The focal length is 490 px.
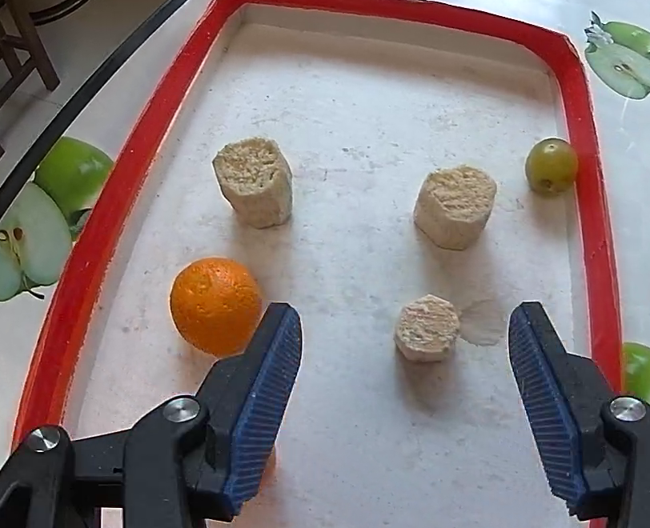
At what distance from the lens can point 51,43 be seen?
1466 millimetres

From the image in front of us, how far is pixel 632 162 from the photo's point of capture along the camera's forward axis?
0.230 m

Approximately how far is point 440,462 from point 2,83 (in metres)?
1.771

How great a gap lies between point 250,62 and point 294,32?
3.6 cm

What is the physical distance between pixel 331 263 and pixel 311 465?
0.083 meters

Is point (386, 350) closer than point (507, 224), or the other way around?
point (386, 350)

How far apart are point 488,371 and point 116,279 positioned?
15.8 cm

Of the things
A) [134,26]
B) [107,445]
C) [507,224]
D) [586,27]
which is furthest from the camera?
[134,26]

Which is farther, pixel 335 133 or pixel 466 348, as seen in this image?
pixel 335 133

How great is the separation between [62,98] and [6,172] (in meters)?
0.302

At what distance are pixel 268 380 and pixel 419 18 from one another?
23.3cm

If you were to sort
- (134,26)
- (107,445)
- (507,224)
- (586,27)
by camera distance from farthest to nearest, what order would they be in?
(134,26)
(586,27)
(507,224)
(107,445)

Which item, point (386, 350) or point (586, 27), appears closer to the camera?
point (386, 350)

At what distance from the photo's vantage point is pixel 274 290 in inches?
7.94

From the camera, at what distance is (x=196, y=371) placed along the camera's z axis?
187 mm

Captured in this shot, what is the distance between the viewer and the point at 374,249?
0.687 feet

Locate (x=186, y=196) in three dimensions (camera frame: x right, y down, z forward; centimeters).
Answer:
(-6.5, -3.0, 22.3)

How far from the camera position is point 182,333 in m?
0.174

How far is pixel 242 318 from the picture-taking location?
17.3cm

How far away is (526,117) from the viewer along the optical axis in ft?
0.794

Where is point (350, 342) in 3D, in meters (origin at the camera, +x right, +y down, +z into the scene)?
(0.009, 0.031, 0.191)

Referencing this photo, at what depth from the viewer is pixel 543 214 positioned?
215 mm

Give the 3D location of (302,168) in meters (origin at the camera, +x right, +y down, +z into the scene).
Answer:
(-0.011, -0.044, 0.228)
